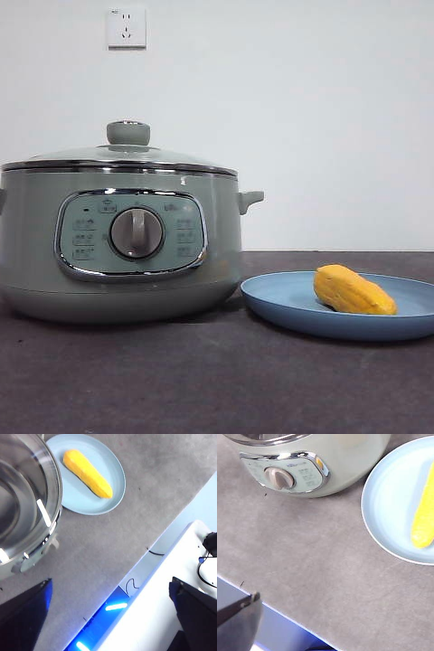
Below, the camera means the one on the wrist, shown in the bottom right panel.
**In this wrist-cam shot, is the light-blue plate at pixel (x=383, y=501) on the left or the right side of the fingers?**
right

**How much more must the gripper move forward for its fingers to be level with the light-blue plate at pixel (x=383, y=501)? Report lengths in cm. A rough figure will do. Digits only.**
30

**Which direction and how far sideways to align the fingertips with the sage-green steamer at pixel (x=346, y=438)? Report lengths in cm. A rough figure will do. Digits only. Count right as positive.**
-2

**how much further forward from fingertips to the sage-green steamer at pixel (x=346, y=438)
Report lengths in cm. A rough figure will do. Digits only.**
27

